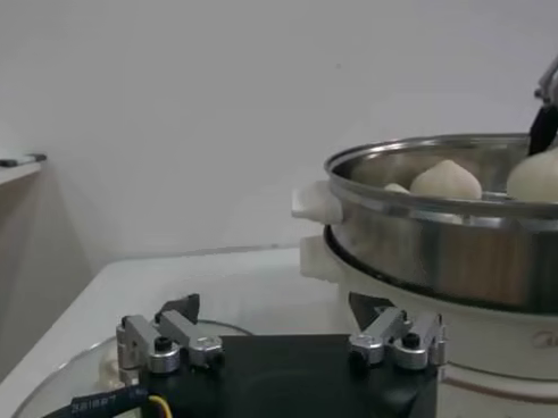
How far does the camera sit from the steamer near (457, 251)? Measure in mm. 248
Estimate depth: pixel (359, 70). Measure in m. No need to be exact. 0.64
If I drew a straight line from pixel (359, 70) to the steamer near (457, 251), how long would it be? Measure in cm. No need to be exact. 47
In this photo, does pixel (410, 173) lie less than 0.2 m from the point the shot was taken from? No.
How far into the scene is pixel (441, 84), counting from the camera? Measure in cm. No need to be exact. 66
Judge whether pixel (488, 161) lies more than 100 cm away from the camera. No.
